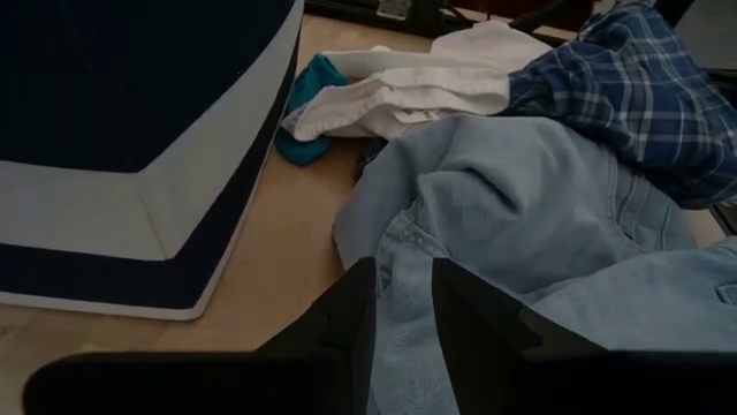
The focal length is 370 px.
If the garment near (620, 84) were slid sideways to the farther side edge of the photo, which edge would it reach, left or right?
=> left
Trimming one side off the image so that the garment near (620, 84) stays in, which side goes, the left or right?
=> left
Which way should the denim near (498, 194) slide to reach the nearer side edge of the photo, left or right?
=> right
